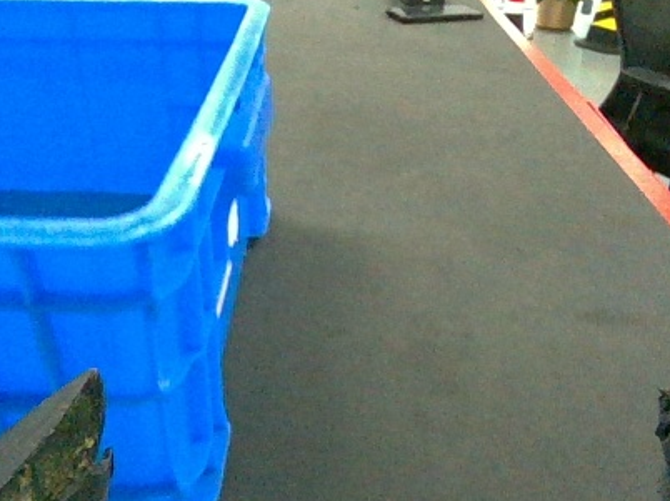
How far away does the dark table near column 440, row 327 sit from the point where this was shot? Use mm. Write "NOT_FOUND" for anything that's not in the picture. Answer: 440
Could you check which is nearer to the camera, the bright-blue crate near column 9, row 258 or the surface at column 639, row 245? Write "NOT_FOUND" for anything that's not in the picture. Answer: bright-blue crate near column 9, row 258
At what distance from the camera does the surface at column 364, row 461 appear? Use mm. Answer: 344
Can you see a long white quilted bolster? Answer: No
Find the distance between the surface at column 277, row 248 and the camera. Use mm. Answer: 515
